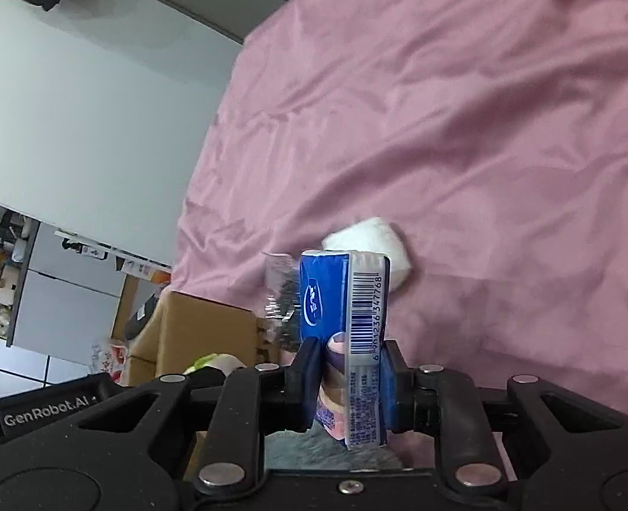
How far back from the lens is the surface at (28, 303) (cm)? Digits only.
217.3

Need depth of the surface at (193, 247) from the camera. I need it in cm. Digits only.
55.7

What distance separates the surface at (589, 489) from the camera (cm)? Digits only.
4.6

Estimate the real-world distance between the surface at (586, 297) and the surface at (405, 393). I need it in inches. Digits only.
4.2

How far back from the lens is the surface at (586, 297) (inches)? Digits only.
6.0

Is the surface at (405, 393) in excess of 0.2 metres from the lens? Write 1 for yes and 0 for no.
0

